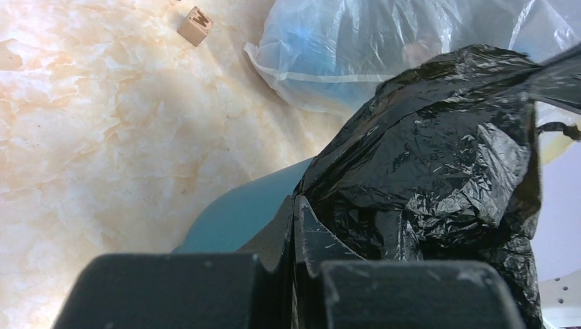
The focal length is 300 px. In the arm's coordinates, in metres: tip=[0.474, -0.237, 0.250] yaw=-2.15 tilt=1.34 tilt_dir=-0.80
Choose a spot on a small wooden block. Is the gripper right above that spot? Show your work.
Small wooden block: at (196, 24)
Going straight down, the gripper lands at: (295, 202)
Offset right in the image ≈ 0.000 m
Offset up in the image ≈ 0.267 m
Image right, in the arm's axes = (cos(yaw), sin(yaw)) = (cos(-2.15), sin(-2.15)) = (-0.547, -0.837)
Image up, in the arm's axes = (-sin(yaw), cos(yaw)) = (0.837, -0.547)
Move = offset right × image right + offset up × image up = 0.000 × (-0.547, -0.837) + 0.267 × (0.837, -0.547) = (0.223, -0.146) m
New position = tip + move = (0.474, -0.237) + (0.223, -0.146) = (0.697, -0.383) m
Length of the move = √(0.223² + (-0.146)²) = 0.267 m
Lined up (within 0.02 m)? 0.267 ≥ 0.02, so no
